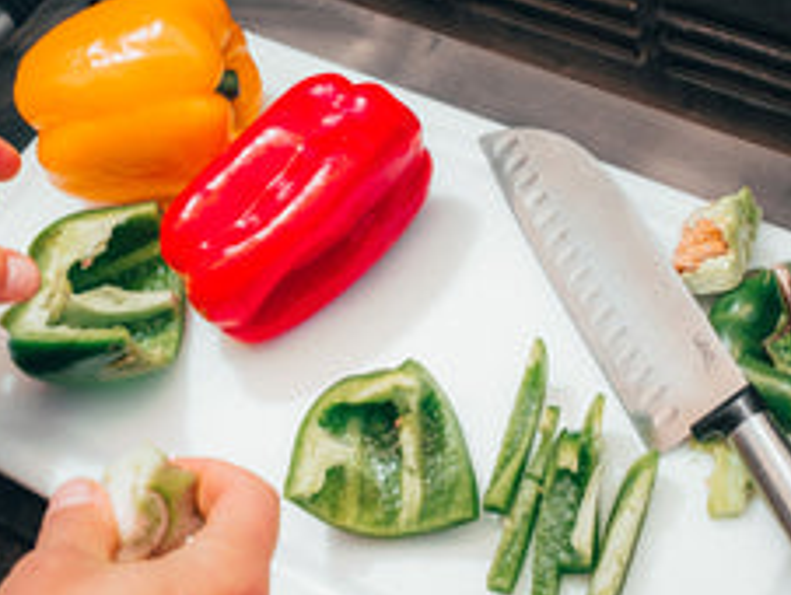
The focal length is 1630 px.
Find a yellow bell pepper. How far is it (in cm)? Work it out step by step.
Position in the image: (138, 92)
Edge pixels: (40, 148), (243, 33)
Span in the image = sqrt((243 - 40)^2 + (148 - 33)^2) = 233 px
Real span ≈ 10.1 cm
Distance from the camera = focal length * real span / span in the image = 1630 * 10.1 / 233 = 70.7 cm
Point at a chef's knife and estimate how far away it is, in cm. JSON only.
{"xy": [684, 376], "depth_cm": 61.6}
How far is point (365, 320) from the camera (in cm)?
68.7
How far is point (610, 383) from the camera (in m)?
0.641
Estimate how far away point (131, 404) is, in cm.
68.3
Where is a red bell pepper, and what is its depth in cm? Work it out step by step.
Position in the image: (299, 204)
Edge pixels: (190, 302), (404, 106)
Span in the image = sqrt((404 - 190)^2 + (302 - 106)^2) = 290 px
Real span ≈ 12.0 cm
Distance from the camera = focal length * real span / span in the image = 1630 * 12.0 / 290 = 67.4 cm
